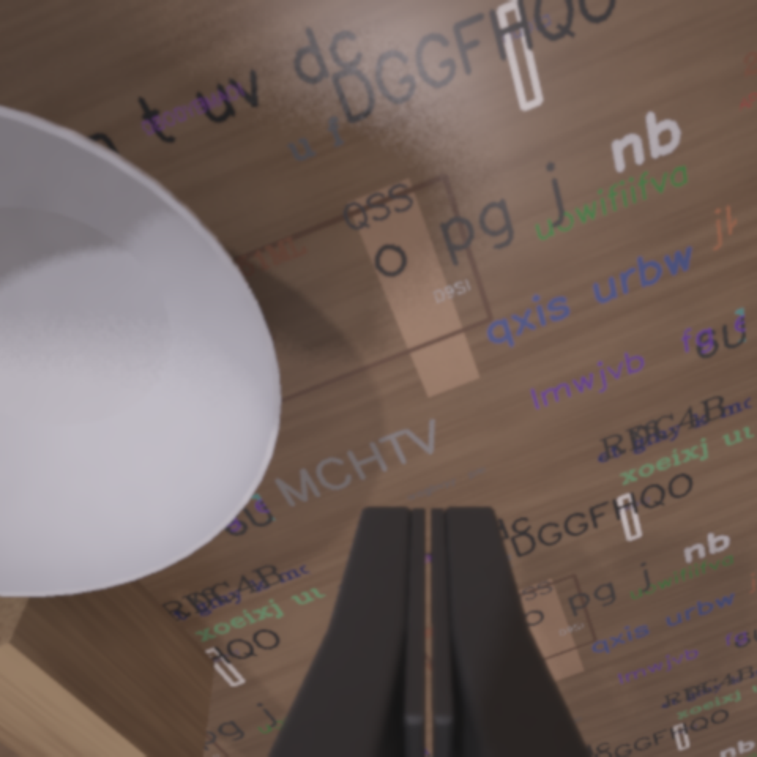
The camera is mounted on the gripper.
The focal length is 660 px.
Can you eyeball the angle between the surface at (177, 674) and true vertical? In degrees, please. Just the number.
0

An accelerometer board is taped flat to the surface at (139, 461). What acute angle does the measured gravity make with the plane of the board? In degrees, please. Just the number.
49

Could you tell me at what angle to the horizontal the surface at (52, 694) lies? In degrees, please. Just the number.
0

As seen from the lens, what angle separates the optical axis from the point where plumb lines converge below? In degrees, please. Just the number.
31

